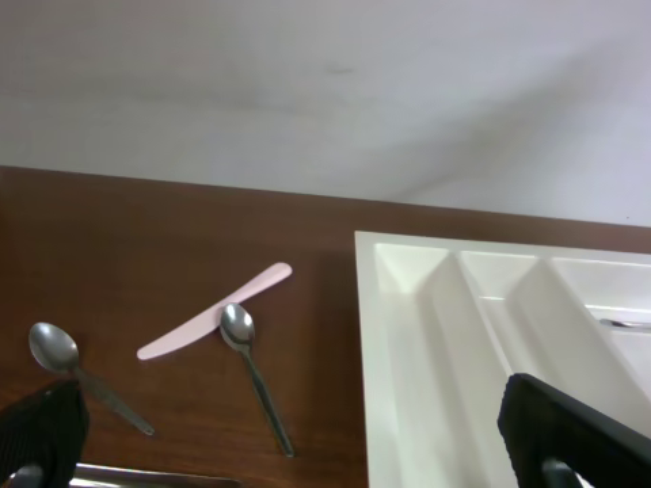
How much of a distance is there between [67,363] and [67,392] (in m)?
0.266

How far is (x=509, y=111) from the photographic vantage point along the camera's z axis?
1.828 ft

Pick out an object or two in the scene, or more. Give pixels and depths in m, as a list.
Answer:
- tray (404, 326): 0.392 m
- outer spoon (53, 346): 0.308 m
- loose spoon (257, 373): 0.325 m
- pink knife (216, 315): 0.376 m

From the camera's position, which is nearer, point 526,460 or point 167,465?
point 526,460

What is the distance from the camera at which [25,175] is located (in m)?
0.617

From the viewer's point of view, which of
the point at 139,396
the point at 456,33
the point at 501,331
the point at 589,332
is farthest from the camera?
the point at 456,33

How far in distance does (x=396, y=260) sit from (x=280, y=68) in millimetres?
299

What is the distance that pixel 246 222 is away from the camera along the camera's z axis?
537 millimetres

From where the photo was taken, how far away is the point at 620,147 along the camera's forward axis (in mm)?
567

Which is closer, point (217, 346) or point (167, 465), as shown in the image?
point (167, 465)

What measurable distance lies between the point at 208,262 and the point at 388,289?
18.6 cm

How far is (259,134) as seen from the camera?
0.593 m

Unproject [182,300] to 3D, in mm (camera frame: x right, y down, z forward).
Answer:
(-130, 51, 393)

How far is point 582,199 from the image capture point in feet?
1.971

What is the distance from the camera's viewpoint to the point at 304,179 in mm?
617

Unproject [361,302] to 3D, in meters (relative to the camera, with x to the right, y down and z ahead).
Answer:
(0.026, 0.044, 0.333)

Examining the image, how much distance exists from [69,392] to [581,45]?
0.610 m

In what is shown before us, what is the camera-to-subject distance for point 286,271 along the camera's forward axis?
44.4 cm
